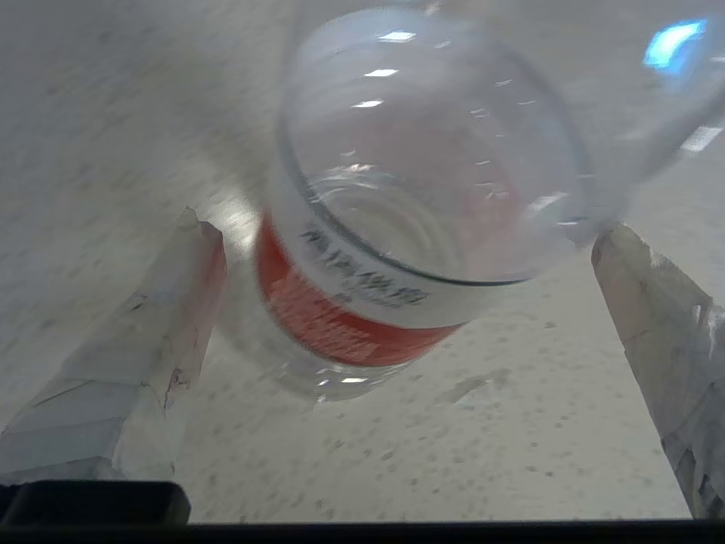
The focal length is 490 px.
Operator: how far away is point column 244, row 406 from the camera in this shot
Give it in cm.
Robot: ~16.0 cm
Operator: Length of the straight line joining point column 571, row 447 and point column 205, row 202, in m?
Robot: ~0.166 m
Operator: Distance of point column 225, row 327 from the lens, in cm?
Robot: ~16.8 cm
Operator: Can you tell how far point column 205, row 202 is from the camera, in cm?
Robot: ~18.3 cm
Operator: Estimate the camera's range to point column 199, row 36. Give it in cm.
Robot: ~20.9 cm
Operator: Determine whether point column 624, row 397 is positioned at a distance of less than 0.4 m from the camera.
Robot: Yes
